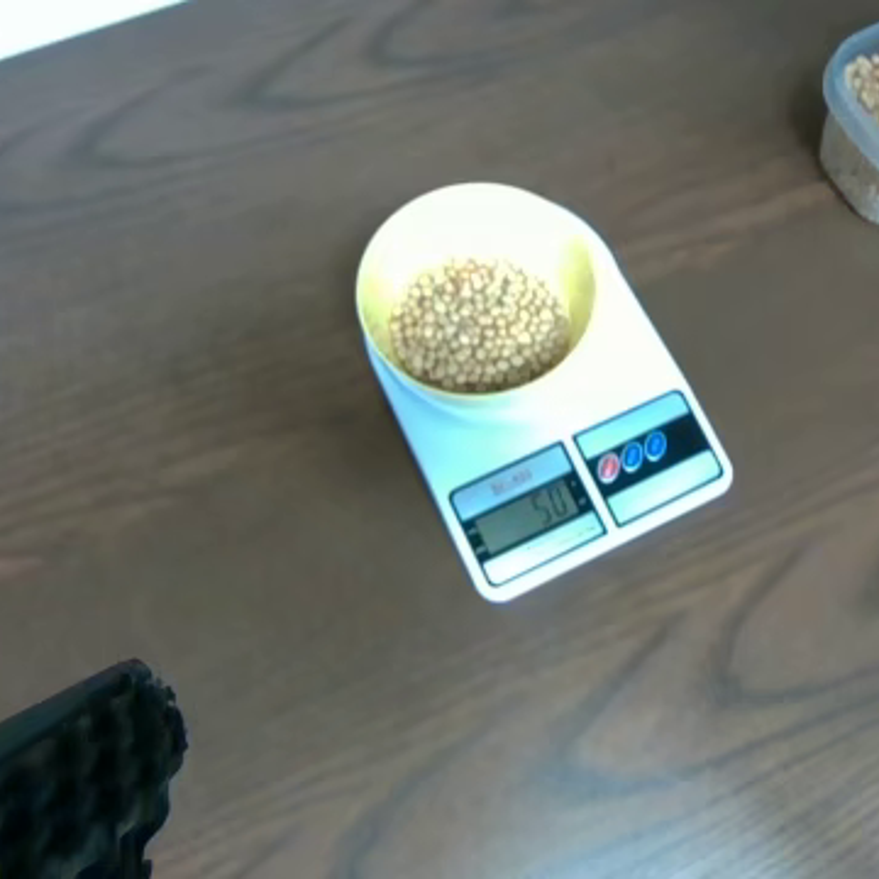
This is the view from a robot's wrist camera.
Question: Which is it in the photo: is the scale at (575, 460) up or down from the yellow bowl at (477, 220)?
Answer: down

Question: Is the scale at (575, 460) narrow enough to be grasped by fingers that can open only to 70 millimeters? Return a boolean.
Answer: false

